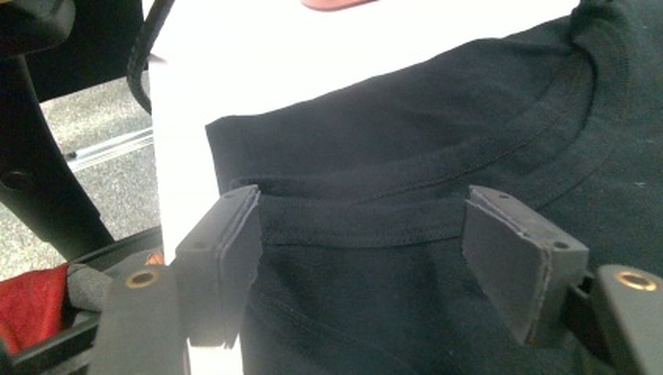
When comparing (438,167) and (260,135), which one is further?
(260,135)

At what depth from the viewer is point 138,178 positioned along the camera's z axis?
1095mm

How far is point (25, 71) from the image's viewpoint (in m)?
0.25

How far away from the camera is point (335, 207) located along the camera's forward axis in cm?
16.1

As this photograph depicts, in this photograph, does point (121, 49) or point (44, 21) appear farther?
point (121, 49)

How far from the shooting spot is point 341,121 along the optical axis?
199 millimetres

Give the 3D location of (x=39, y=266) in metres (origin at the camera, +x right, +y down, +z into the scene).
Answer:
(-0.808, 0.223, 0.935)

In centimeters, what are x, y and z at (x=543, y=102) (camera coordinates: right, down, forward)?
(12.3, -4.9, 19.6)

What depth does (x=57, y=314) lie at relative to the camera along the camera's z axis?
21.5 centimetres

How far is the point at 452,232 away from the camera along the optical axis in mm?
141

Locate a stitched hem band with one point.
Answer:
(360, 224)

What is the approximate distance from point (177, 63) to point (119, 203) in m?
0.97

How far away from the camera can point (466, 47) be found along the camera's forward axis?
234mm

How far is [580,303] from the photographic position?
2.56 inches

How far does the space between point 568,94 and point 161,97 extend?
25.3 centimetres

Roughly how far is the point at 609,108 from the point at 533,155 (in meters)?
0.06

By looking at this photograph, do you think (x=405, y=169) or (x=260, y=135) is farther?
(x=260, y=135)

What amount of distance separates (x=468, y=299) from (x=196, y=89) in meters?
0.21
